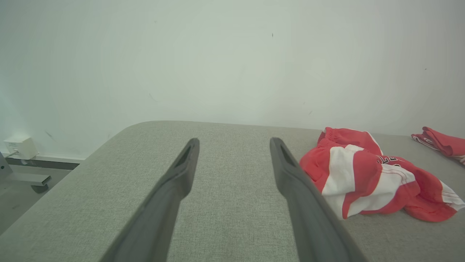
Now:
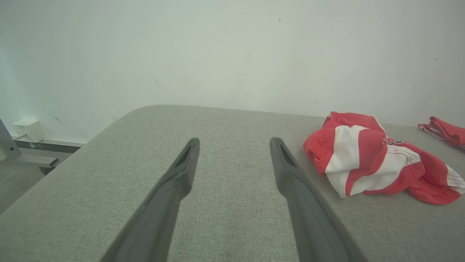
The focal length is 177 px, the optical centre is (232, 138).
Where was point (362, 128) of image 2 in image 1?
[356, 148]
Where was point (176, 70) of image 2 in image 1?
[170, 85]
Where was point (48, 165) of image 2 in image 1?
[40, 183]
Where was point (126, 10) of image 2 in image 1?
[120, 28]
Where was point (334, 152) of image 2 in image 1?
[329, 174]
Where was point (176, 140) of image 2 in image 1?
[171, 161]
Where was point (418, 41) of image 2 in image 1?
[407, 53]
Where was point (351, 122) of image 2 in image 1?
[346, 138]
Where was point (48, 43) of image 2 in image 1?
[41, 60]
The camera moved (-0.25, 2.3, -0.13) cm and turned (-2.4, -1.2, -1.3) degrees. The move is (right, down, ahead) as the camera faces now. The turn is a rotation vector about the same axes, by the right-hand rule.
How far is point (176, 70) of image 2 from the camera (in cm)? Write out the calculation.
Match in image 1: (170, 85)
Lens distortion: small
Corrected for the turn = (170, 85) rotated by (2.4, 1.2, 1.3) degrees = (175, 76)
Disparity in y = 76 − 70 = 6 px, too small to triangulate
Depth by eye ≈ 60.6 cm
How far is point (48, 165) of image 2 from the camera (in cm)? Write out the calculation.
Match in image 1: (40, 183)
Lens distortion: too large to triangulate
Depth by eye ≈ 62.7 cm
